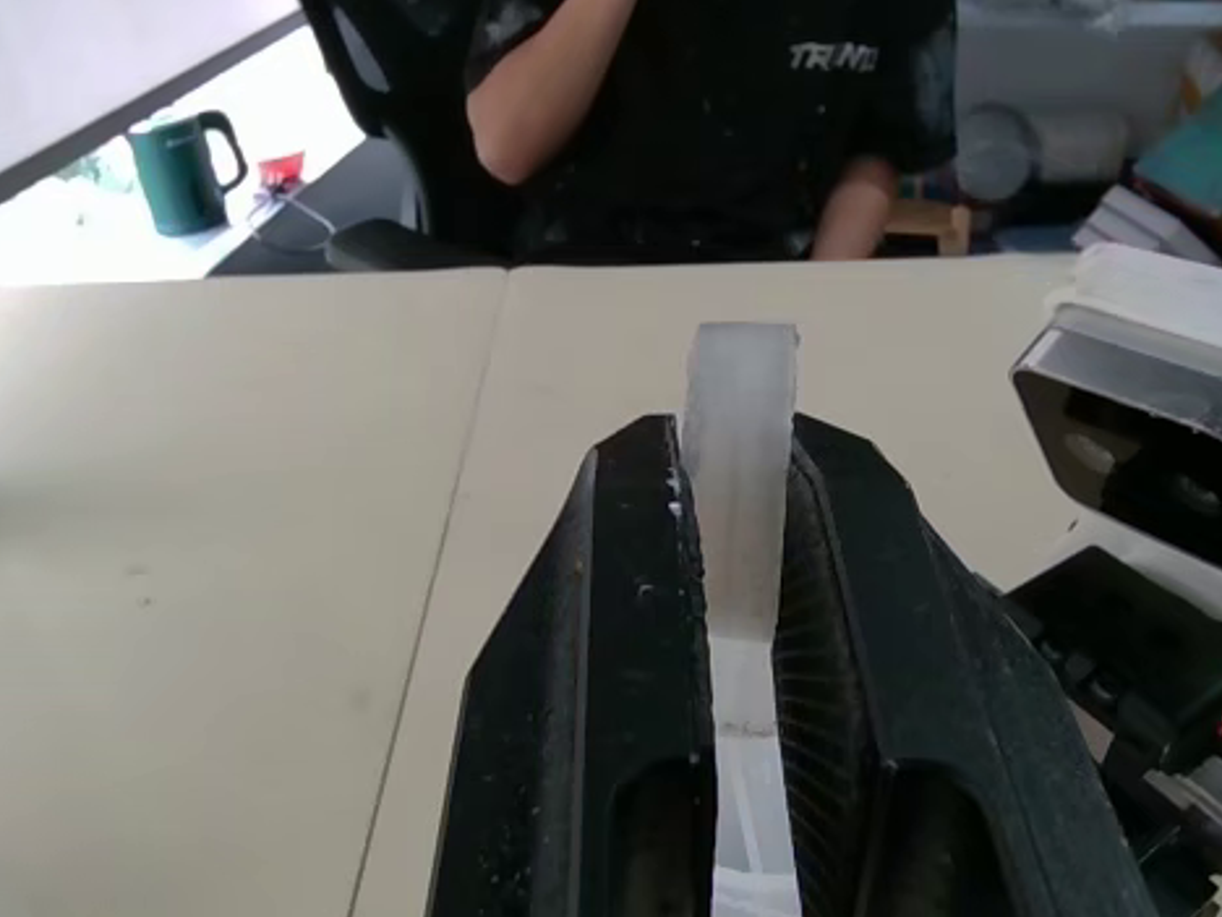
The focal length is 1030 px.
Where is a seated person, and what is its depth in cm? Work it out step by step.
Position in the image: (711, 30)
Edges: (484, 1), (954, 1)
Size in the image = 954 − 484 = 470 px
Actual size ≈ 42.6 cm
Depth = focal length × actual size / size in the image = 1030 × 42.6 / 470 = 93.4 cm
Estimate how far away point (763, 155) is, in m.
0.94
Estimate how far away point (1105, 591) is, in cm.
19.1
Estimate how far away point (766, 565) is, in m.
0.09
